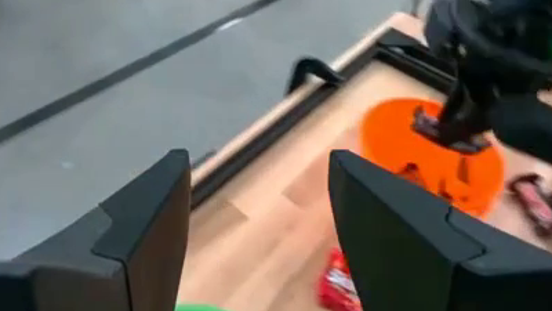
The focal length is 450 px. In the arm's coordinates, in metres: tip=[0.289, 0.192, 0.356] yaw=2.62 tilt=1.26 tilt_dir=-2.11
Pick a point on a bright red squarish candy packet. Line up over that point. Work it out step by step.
Bright red squarish candy packet: at (337, 295)
Going straight down, the gripper lands: below the picture
Offset right in the picture ≈ 0.130 m
Offset up in the picture ≈ 0.150 m
Picture right, in the arm's axes = (cos(yaw), sin(yaw)) = (cos(2.62), sin(2.62)) = (-0.867, 0.498)
Picture up, in the arm's axes = (-sin(yaw), cos(yaw)) = (-0.498, -0.867)
Move = offset right · picture right + offset up · picture up = 0.130 · (-0.867, 0.498) + 0.150 · (-0.498, -0.867) = (-0.187, -0.065) m
Goal = tip + move = (0.289, 0.192) + (-0.187, -0.065) = (0.102, 0.127) m
Distance to move = √((-0.187)² + (-0.065)²) = 0.198 m
Lined up already (within 0.02 m)? 0.198 ≥ 0.02, so no
